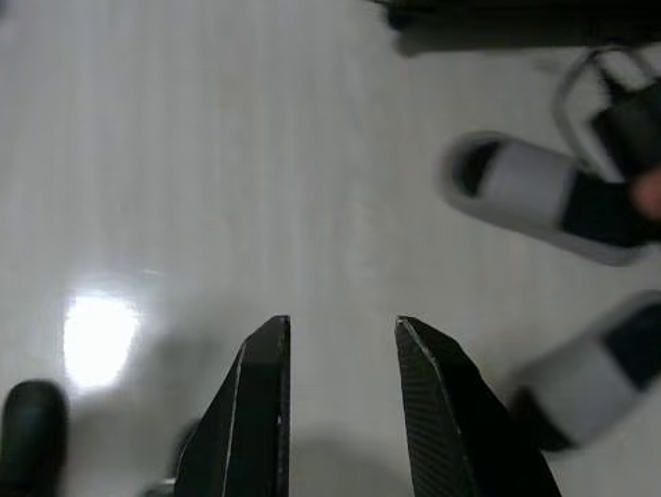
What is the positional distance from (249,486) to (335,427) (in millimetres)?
582

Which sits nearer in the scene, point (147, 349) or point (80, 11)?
point (147, 349)

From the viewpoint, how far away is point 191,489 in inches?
2.68

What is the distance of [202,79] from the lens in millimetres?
697

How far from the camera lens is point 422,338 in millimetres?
96

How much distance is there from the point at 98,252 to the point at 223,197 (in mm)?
158

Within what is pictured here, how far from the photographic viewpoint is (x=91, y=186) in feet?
2.13

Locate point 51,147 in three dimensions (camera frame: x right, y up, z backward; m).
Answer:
(-0.333, 0.121, -0.655)

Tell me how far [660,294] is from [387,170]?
363 mm

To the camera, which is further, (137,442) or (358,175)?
(358,175)

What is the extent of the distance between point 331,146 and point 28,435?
462 mm

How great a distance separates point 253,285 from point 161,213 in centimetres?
13.9

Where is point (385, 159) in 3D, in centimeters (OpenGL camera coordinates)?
(6.7, 10.9, -69.7)

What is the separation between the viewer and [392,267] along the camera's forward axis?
0.67m

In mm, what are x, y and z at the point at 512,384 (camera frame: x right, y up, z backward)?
(209, -156, -654)

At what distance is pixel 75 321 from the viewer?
618 millimetres

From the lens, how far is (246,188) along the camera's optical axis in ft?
2.20

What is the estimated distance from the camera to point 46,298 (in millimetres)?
619

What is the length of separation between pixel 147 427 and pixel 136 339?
97mm

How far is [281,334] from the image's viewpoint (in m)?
0.10
